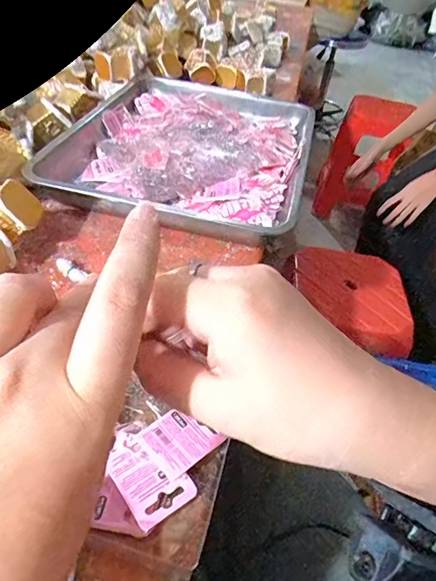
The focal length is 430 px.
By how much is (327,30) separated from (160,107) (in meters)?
1.677

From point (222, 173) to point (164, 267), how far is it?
0.627ft

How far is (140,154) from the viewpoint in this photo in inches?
24.71

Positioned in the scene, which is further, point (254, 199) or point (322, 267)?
point (322, 267)

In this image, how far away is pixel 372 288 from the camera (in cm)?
99.7

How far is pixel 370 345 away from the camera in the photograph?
92.9 cm

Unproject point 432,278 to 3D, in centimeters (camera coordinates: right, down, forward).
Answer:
(82.5, -4.4, 165.8)

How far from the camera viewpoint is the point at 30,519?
0.125 meters

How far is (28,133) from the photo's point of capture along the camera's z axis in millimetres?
605

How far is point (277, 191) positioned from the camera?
0.597 m

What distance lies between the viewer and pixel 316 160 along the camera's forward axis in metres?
2.519

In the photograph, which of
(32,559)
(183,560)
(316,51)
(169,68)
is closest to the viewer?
(32,559)

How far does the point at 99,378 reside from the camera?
5.53 inches

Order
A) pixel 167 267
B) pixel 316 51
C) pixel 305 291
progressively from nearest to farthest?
1. pixel 167 267
2. pixel 305 291
3. pixel 316 51

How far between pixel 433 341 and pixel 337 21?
1512mm

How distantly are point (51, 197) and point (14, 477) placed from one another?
1.624 feet

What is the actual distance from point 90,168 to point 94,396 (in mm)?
539

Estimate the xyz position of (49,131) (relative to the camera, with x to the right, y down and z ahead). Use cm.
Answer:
(-24.2, -23.0, 62.0)

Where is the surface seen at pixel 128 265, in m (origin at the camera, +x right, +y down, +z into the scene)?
(-0.031, -0.009, 0.151)

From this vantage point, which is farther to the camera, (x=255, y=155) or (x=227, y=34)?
(x=227, y=34)

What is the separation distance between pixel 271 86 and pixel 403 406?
34.62 inches

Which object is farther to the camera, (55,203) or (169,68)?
(169,68)

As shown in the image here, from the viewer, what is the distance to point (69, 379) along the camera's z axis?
140mm
